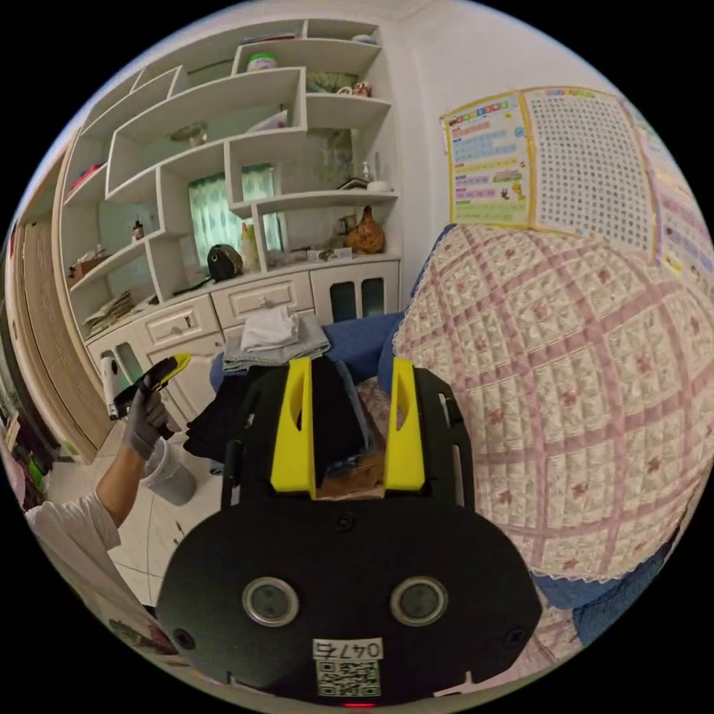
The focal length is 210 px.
Question: In terms of depth, which comes first from the camera: the spot at x=333, y=412 or the spot at x=327, y=316?
Answer: the spot at x=333, y=412

Question: Compute the depth of the spot at x=398, y=285 in camera coordinates. [metres]
Answer: 1.269 metres

Question: How far would I have to move to get from the spot at x=332, y=311 to the spot at x=357, y=423 in a straight line? [metres]
Answer: 0.846 metres

Question: How far into the scene is the spot at x=253, y=360, counting from the camera? [metres]
Answer: 0.684 metres

Question: Tell me how far into the scene the spot at x=357, y=423 sits, measured from the camera. [metres]
Answer: 0.503 metres

